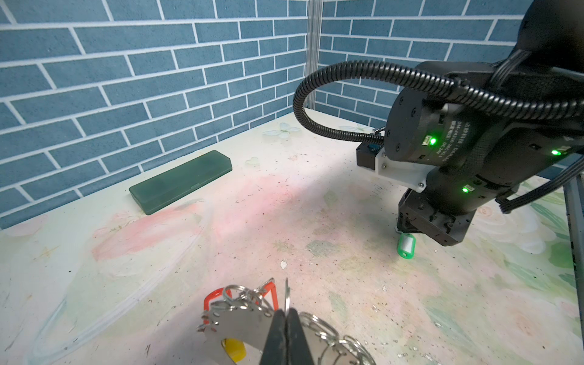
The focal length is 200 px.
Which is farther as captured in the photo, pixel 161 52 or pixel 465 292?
pixel 161 52

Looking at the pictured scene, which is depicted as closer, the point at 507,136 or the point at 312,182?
the point at 507,136

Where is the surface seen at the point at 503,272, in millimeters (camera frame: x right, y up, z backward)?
(310, -95, -288)

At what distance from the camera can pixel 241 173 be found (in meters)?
0.472

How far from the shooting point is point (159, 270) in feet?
0.974

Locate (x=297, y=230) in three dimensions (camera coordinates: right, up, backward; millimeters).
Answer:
(22, -50, -348)

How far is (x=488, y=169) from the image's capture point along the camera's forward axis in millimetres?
172

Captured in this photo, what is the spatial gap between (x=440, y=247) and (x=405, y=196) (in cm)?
12.5

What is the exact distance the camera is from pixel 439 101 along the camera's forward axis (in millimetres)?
144

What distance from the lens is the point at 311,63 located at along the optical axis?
0.751 m

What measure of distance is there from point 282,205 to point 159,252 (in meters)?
0.215

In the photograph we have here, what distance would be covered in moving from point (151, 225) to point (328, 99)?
720mm

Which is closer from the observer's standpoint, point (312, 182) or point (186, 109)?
point (312, 182)

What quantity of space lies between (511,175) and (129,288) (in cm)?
42.9

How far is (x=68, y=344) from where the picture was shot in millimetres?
230

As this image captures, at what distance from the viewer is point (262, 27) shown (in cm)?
57.6

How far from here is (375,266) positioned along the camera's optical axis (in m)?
0.297

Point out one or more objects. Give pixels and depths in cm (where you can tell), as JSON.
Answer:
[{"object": "yellow tag", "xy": [235, 349]}, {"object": "keyring", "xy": [233, 325]}, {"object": "green tag", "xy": [406, 246], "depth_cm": 30.7}, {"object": "red tag", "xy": [212, 296]}]
